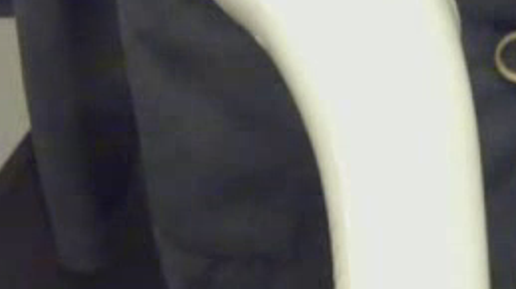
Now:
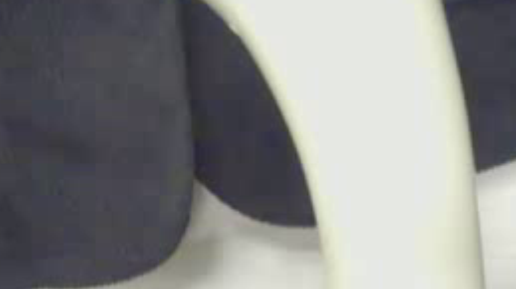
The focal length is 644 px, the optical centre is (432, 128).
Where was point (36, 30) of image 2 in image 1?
hidden
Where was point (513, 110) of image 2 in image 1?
out of view
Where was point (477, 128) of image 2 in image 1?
out of view
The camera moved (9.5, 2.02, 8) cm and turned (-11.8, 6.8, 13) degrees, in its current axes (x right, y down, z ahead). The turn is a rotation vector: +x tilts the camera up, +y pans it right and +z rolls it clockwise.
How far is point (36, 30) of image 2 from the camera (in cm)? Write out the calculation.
Same point in image 1: hidden, so can't triangulate
Estimated depth ≈ 18.0 cm
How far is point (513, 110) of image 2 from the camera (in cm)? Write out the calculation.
Same point in image 1: out of view, so can't triangulate
Estimated depth ≈ 26.0 cm
